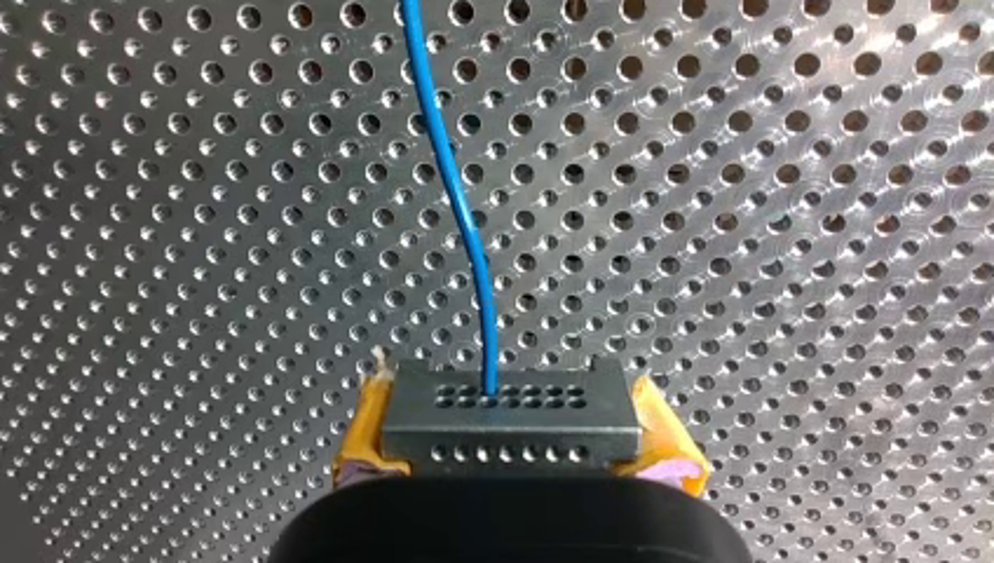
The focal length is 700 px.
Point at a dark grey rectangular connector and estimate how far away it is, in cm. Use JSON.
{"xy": [556, 425], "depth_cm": 11.8}
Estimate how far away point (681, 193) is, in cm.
27.6
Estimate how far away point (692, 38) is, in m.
0.25
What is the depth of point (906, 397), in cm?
31.2
